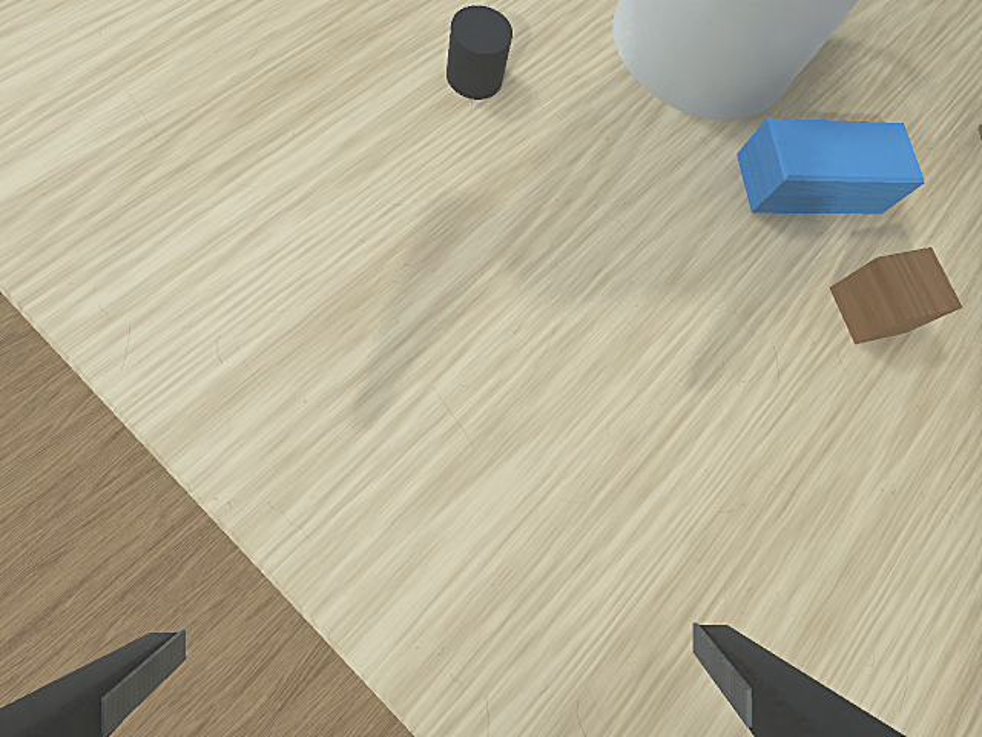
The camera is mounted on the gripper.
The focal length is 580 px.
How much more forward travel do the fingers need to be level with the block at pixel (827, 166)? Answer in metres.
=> About 0.112 m, forward only.
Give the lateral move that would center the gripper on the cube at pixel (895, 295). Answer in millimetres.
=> For the cube at pixel (895, 295): 161 mm right.
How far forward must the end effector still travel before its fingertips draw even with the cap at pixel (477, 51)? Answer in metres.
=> 0.106 m along the approach axis.
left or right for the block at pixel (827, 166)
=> From what I can see, right.
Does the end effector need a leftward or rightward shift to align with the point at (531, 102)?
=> right
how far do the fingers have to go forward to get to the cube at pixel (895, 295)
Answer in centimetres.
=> Something like 9.6 cm.
